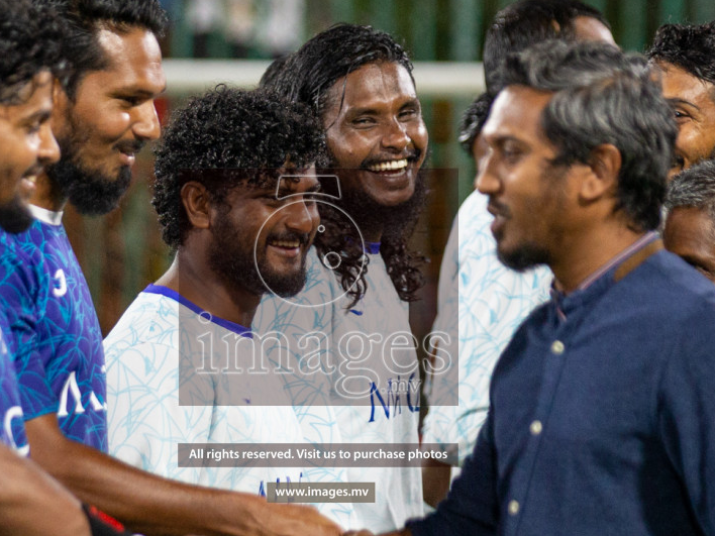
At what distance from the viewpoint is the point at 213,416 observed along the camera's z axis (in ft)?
21.6

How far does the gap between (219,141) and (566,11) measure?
2.31 m

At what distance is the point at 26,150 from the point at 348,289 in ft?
5.35

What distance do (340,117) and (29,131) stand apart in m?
2.65

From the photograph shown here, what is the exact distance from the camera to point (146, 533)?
6.12 m

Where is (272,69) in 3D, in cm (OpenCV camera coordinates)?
(-22, -51, 901)

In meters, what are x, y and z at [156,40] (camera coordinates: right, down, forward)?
(-0.43, -0.48, 7.47)

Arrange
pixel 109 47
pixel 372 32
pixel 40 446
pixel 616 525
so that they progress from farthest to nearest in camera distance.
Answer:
pixel 372 32 → pixel 109 47 → pixel 40 446 → pixel 616 525

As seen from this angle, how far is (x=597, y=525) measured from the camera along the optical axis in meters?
5.10

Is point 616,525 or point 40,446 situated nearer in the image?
point 616,525

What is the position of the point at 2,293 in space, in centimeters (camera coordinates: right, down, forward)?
(-64, 5, 632)

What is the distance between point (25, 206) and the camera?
18.9 feet

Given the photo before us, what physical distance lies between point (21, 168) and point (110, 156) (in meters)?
1.39

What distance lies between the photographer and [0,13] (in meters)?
5.76

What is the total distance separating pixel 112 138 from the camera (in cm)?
706

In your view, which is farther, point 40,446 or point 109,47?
point 109,47

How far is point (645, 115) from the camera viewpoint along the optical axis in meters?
5.37

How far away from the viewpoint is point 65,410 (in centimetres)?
632

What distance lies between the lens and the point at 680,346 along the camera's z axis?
5063 mm

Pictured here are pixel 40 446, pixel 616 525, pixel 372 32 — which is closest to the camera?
pixel 616 525

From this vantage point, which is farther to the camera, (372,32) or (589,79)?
(372,32)

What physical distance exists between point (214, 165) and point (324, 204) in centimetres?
33

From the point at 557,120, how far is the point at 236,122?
6.47 ft
